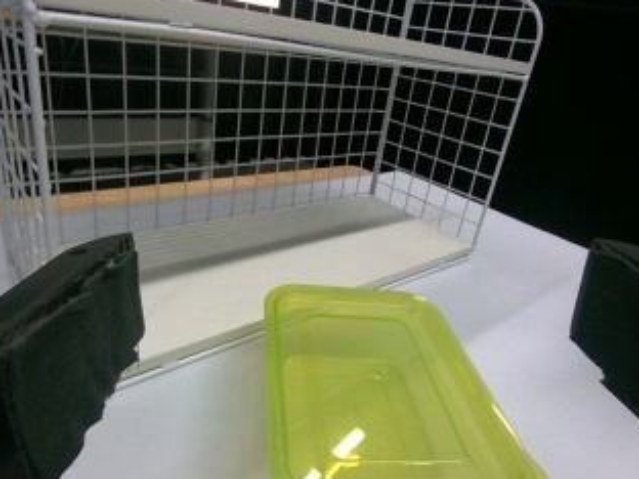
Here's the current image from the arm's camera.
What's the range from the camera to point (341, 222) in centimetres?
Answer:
Approximately 47.8 centimeters.
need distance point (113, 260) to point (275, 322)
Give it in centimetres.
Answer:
That's roughly 18.1 centimeters.
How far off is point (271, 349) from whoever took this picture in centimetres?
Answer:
I'd say 23.0 centimeters.
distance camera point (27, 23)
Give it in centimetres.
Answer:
Close to 16.2 centimeters.
